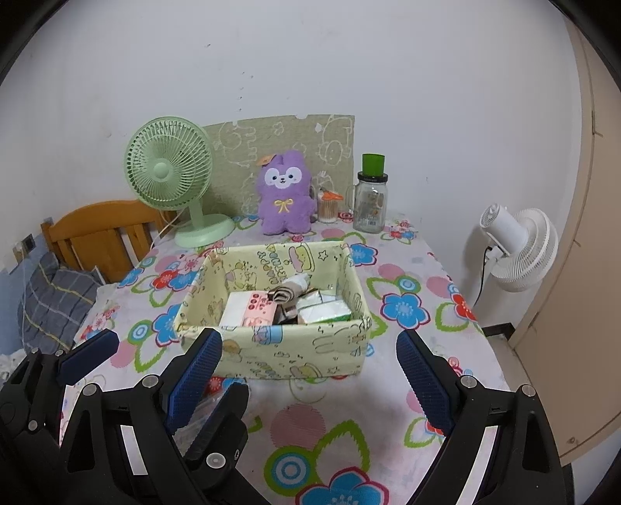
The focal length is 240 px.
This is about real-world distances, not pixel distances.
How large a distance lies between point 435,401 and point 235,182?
688 mm

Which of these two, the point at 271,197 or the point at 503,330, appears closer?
the point at 271,197

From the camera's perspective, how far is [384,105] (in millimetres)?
507

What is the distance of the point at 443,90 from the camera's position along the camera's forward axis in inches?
17.96

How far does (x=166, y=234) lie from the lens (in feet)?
2.03

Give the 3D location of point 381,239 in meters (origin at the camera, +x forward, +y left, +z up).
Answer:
(0.532, -0.168, 0.061)

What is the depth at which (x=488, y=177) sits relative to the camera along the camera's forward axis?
58.6cm

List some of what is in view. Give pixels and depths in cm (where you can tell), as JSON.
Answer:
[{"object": "yellow cartoon-print fabric basket", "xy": [287, 354], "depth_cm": 22.0}, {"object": "purple plush toy", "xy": [285, 194], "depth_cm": 53.7}, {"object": "green lid", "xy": [373, 165], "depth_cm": 48.0}, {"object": "white fan", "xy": [520, 249]}, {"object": "folded brown striped cloth", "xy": [289, 291], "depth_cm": 25.4}, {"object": "cotton-swab tub", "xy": [328, 208], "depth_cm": 59.4}]

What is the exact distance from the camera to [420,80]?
0.45m

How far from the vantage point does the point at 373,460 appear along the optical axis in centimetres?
17.2

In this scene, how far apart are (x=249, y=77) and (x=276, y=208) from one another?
373mm

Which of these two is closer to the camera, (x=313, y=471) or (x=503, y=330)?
(x=313, y=471)

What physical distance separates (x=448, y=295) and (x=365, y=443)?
0.936 feet

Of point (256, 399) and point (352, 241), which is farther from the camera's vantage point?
point (352, 241)

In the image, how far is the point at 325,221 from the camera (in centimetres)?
61.8

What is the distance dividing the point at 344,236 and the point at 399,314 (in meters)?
0.26

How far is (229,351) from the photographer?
0.22 m

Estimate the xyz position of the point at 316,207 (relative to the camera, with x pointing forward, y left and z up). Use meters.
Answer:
(0.586, -0.019, 0.146)
